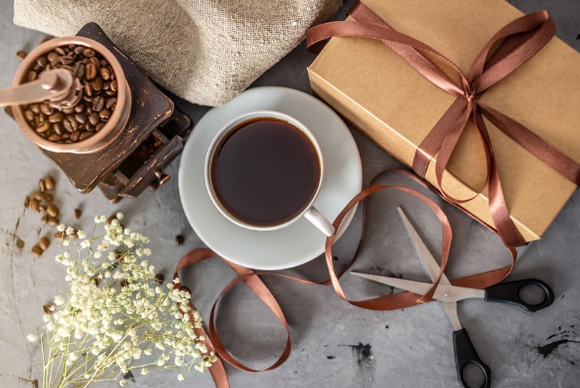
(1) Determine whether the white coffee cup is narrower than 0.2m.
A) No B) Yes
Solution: B) Yes
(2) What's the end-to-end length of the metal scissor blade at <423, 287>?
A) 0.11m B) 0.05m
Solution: A) 0.11m
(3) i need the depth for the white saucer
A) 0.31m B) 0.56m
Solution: B) 0.56m
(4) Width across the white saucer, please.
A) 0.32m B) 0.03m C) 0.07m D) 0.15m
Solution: D) 0.15m
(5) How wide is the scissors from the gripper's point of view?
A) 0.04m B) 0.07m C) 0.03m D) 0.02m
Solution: B) 0.07m
